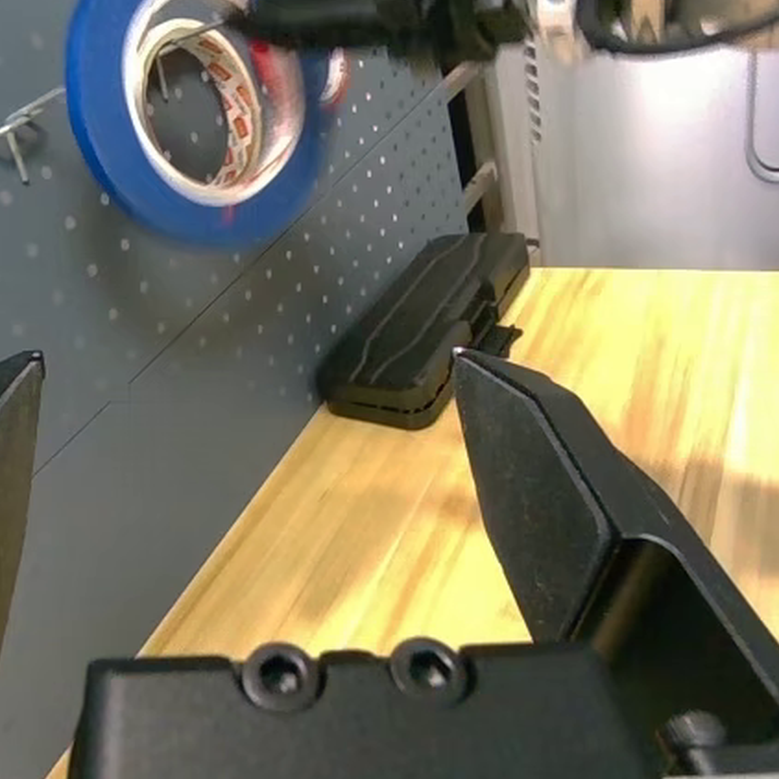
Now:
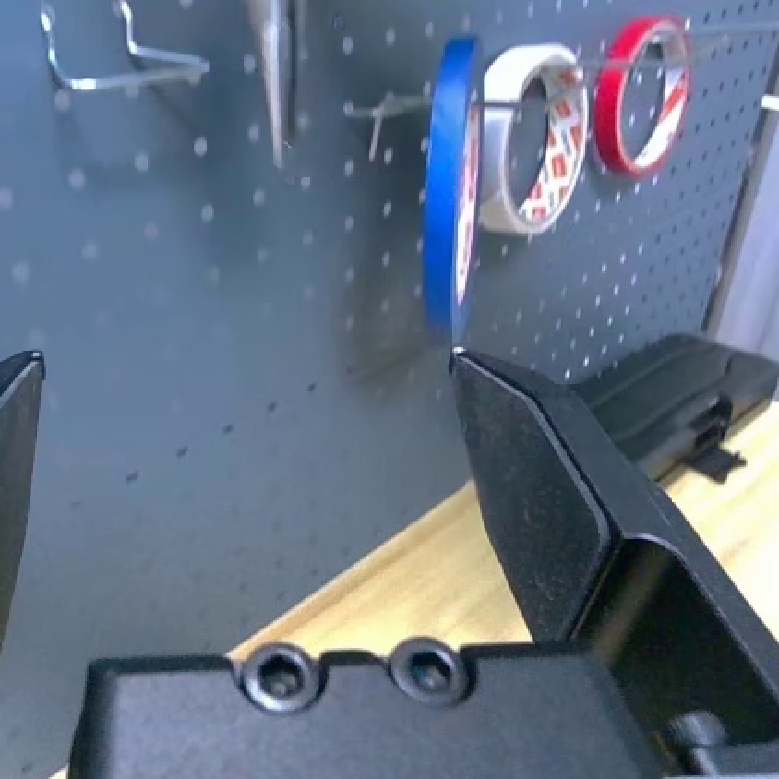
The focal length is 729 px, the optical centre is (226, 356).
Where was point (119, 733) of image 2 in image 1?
on the gripper
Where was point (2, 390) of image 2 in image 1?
on the gripper
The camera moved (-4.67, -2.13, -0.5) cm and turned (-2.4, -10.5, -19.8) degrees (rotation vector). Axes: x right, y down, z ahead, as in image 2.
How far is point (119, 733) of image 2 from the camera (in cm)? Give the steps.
Same point in image 1: it moves with the camera, so can't triangulate
Depth ≈ 5.5 cm
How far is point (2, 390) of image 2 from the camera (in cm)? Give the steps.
Same point in image 1: it moves with the camera, so can't triangulate
Depth ≈ 10.6 cm
